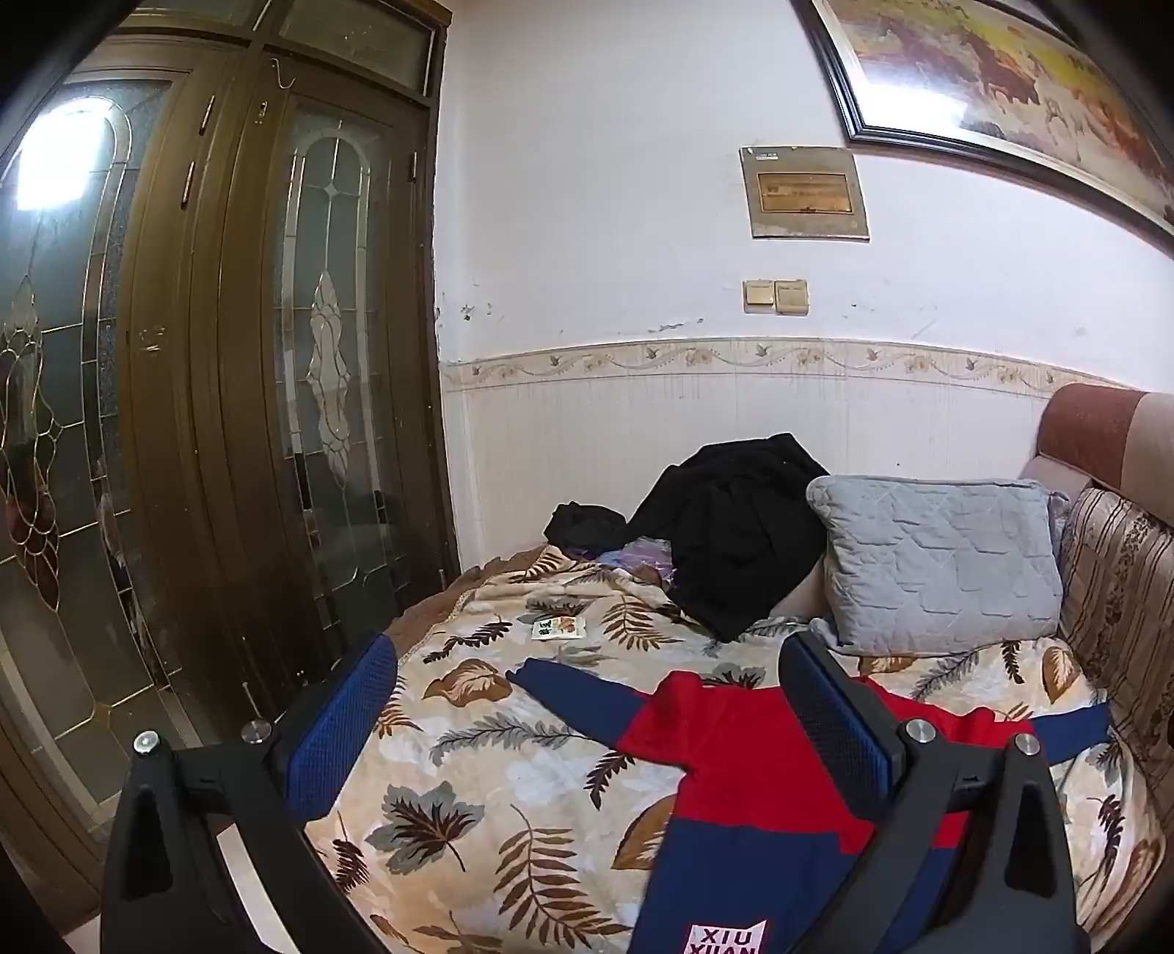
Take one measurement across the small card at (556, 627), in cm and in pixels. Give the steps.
Physical span ≈ 10.2 cm
Edges: (532, 629), (584, 626)
Span in pixels = √((584 − 532)² + (629 − 626)²) = 52 px
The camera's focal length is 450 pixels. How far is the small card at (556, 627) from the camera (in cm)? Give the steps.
Distance from the camera = focal length × physical span / span in pixels = 450 × 10.2 / 52 = 88.3 cm
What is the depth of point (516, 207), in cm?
121.0
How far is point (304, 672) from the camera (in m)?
0.96
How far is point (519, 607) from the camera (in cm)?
92.5
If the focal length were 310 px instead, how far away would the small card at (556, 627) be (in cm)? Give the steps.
Distance from the camera = focal length × physical span / span in pixels = 310 × 10.2 / 52 = 60.8 cm
